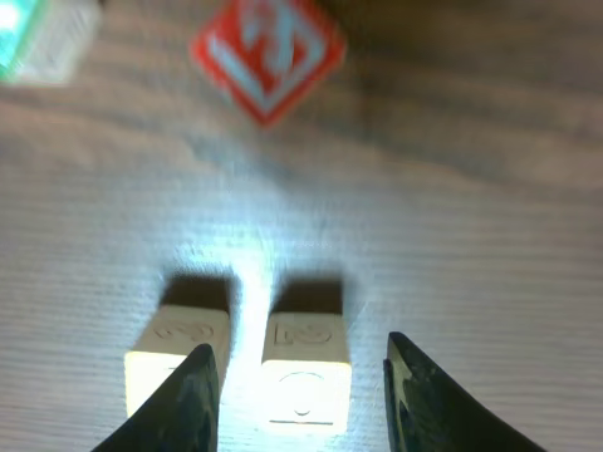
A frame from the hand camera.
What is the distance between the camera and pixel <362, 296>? About 0.159 m.
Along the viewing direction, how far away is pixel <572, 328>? Looks like 0.164 m.
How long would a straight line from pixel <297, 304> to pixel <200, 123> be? It comes to 0.077 m.
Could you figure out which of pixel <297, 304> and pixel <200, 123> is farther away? pixel <297, 304>
